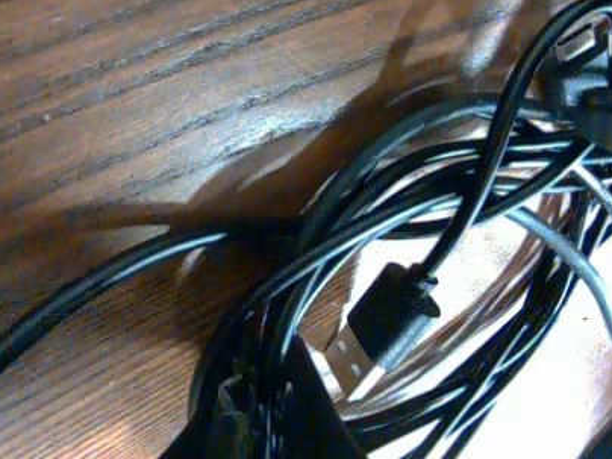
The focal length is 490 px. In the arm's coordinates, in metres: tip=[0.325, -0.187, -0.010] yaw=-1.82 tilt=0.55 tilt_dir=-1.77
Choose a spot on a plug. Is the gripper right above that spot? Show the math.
Plug: at (394, 312)
Spot straight below the gripper: (261, 345)
Gap right in the picture ≈ 0.021 m
Gap up in the picture ≈ 0.010 m
Picture right, in the arm's axes = (cos(yaw), sin(yaw)) = (cos(-1.82), sin(-1.82)) = (-0.247, -0.969)
Picture up, in the arm's axes = (-sin(yaw), cos(yaw)) = (0.969, -0.247)
Move = gap right × picture right + gap up × picture up = 0.021 × (-0.247, -0.969) + 0.010 × (0.969, -0.247) = (0.005, -0.023) m
Goal = tip + move = (0.325, -0.187) + (0.005, -0.023) = (0.330, -0.210) m
Distance to move = √(0.005² + (-0.023)²) = 0.024 m
Lined up (within 0.02 m)? 0.024 ≥ 0.02, so no
